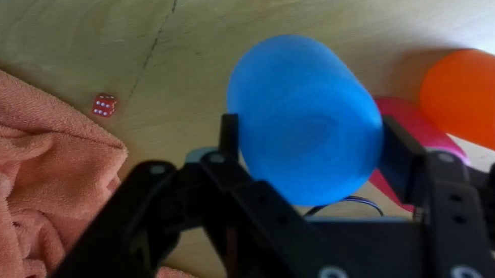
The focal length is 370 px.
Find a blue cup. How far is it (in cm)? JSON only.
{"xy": [300, 100], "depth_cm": 14.6}
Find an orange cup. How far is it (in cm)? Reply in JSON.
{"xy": [489, 99], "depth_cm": 24.7}
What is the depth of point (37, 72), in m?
0.313
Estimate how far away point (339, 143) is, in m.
0.150
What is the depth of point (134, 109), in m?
0.321
